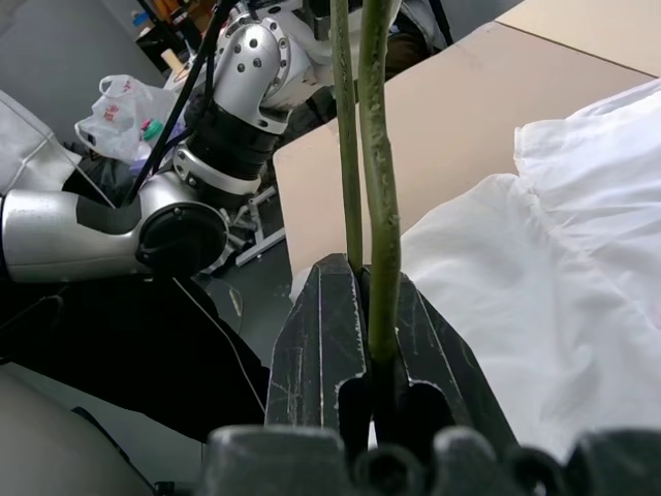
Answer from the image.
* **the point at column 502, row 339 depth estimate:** 252 mm
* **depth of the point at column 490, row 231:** 307 mm
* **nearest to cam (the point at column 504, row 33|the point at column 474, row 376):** the point at column 474, row 376
